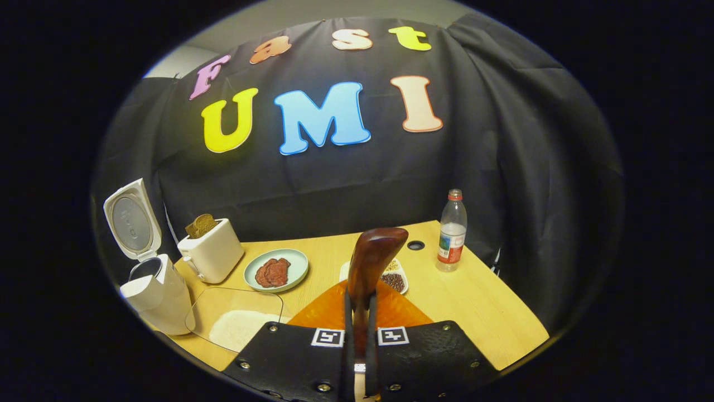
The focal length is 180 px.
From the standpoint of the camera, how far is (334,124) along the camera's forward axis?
23.81 inches

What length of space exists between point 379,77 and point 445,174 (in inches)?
20.64

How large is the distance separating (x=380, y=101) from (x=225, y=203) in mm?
842

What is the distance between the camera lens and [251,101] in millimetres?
549

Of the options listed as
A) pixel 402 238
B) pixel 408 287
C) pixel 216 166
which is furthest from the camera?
pixel 216 166

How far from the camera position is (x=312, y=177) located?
2.178 feet

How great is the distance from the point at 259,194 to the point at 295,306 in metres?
0.54

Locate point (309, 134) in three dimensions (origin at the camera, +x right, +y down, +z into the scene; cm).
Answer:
(-18.2, -29.3, 61.5)

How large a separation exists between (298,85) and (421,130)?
539 mm

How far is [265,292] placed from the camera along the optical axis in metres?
0.36

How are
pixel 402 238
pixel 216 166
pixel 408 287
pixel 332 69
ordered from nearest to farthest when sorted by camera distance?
pixel 402 238
pixel 408 287
pixel 332 69
pixel 216 166

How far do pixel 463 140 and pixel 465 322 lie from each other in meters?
0.69

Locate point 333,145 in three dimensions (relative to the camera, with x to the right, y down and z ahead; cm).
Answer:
(-9.2, -24.3, 62.9)

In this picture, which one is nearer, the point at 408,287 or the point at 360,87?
the point at 408,287

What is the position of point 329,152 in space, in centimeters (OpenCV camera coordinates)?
(-10.7, -21.5, 63.6)

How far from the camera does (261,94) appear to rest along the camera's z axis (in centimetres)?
54.4

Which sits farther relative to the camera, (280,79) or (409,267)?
(280,79)

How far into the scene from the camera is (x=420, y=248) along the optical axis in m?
0.51

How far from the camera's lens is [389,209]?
705 millimetres

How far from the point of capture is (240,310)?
10.40 inches

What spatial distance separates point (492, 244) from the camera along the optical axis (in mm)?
616

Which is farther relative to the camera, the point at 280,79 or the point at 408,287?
the point at 280,79

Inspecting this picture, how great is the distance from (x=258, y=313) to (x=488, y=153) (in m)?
0.92
